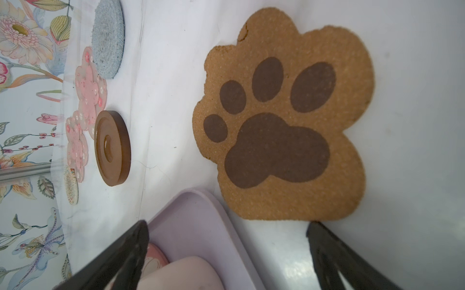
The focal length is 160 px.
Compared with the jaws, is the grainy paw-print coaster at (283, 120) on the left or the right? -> right
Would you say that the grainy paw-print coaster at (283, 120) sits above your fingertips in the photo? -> yes
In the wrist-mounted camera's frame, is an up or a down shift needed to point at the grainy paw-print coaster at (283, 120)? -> up
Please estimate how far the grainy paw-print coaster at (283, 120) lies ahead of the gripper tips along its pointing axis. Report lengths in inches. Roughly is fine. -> 1
